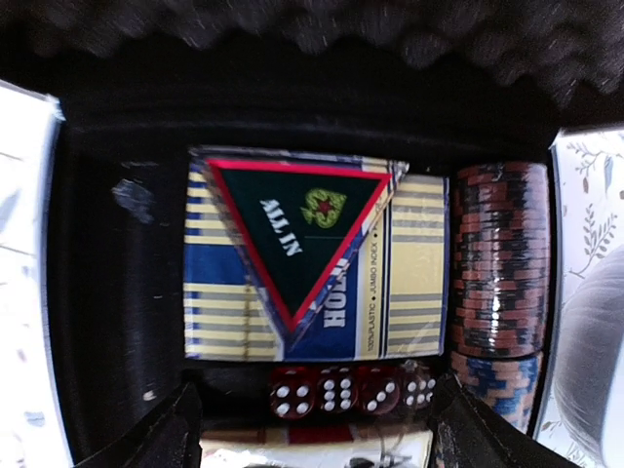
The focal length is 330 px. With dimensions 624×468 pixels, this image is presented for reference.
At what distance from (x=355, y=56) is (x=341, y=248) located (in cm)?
6.0

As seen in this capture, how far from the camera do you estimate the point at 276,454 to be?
0.101 meters

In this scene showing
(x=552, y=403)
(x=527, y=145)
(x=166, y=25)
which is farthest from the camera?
(x=552, y=403)

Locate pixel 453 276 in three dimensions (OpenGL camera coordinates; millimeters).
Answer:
(53, -17, -117)

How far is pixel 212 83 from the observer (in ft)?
0.292

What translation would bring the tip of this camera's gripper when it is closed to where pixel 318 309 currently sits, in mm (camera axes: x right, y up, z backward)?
(0, 28, -10)

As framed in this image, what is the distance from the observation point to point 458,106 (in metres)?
0.098

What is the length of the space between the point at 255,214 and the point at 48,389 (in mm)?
101

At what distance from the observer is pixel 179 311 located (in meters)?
0.103

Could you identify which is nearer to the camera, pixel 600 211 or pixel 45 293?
pixel 45 293

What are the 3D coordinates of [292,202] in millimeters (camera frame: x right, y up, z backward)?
(-6, 9, -102)

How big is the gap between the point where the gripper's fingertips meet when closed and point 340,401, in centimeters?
2.1

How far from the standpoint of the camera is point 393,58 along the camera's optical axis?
0.305 feet

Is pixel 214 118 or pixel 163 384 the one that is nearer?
pixel 214 118

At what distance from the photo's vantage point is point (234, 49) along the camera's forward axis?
0.087 m

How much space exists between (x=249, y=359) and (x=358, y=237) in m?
0.054

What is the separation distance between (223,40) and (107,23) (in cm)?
3.6

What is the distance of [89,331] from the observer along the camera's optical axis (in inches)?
4.00

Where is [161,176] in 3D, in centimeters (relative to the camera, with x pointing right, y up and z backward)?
(-5.9, 2.1, -11.8)

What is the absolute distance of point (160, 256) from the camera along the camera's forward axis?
0.117m

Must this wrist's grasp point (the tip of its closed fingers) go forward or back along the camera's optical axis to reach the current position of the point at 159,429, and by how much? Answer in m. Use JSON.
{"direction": "back", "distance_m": 0.028}

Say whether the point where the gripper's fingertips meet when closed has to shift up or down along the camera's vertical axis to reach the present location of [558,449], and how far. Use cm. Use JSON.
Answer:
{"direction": "down", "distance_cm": 9.2}

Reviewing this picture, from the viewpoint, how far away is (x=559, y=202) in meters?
0.113

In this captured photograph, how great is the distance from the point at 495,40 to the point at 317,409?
0.136 meters

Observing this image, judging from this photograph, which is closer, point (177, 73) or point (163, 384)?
point (177, 73)

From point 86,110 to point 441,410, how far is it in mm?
148

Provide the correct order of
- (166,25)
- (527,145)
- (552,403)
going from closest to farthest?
(166,25) < (527,145) < (552,403)
